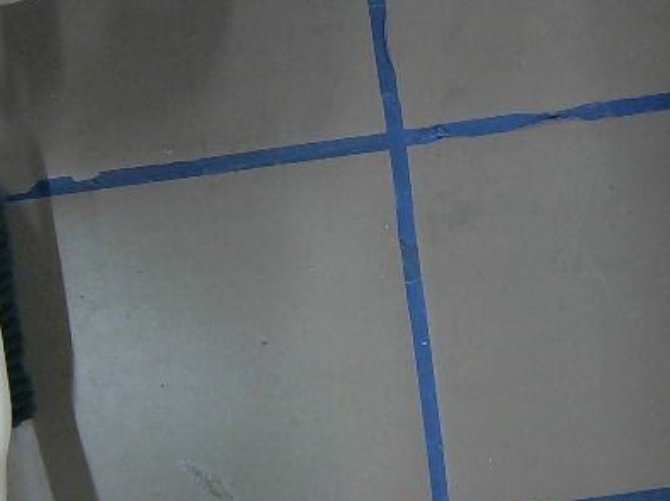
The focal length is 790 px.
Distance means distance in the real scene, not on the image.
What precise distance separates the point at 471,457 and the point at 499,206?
155mm

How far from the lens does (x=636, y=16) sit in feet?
1.48

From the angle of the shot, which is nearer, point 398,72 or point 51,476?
point 398,72

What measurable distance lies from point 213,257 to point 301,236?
0.05 metres

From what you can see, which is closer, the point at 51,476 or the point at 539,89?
the point at 539,89

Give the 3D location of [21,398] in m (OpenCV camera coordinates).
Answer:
(-0.188, 0.089, 0.478)

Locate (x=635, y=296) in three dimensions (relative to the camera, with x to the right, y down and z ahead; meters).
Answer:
(0.180, 0.027, 0.469)

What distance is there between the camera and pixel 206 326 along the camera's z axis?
1.560ft

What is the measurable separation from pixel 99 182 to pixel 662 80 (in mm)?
333

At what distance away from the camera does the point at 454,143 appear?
460mm

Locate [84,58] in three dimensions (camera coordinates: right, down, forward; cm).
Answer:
(-14.4, -11.0, 45.8)

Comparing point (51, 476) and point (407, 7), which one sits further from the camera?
point (51, 476)

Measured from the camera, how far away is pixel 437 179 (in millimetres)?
463

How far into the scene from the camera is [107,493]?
488 millimetres

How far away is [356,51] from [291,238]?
0.12 metres

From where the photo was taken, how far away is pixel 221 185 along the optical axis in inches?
18.32

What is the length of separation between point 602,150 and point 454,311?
0.13 meters

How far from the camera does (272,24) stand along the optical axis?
45.4cm

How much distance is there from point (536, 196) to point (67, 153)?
0.28 metres

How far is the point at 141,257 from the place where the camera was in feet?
1.54

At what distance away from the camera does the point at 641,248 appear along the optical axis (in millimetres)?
466
